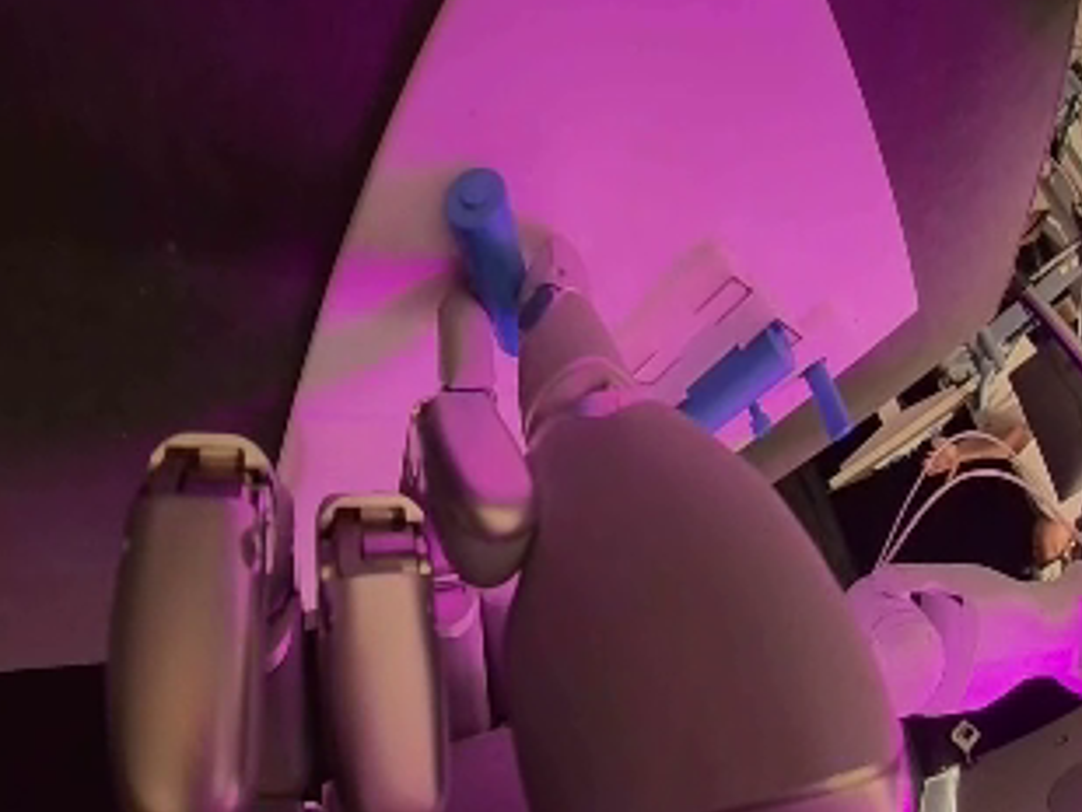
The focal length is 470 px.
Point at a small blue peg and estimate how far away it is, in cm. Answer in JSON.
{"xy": [481, 229], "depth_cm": 9.9}
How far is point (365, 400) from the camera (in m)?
0.15
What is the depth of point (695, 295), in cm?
15.9
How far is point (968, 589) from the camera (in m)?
0.33
